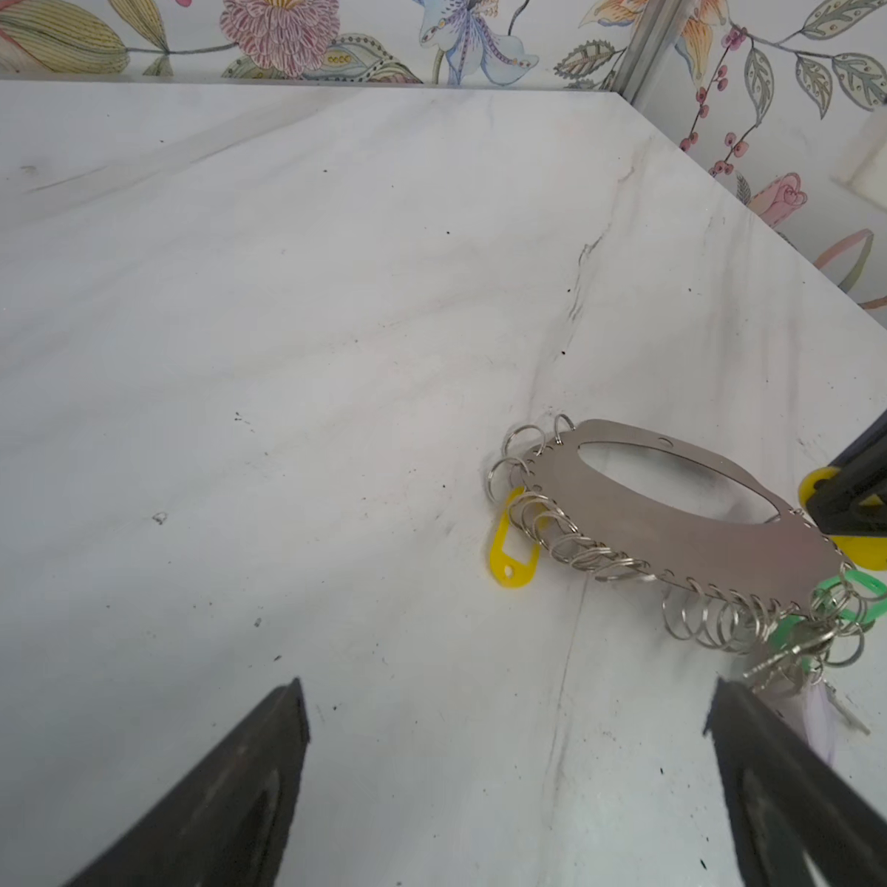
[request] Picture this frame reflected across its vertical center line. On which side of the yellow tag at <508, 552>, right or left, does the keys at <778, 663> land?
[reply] left
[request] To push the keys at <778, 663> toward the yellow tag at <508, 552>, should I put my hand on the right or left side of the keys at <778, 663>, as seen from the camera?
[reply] right
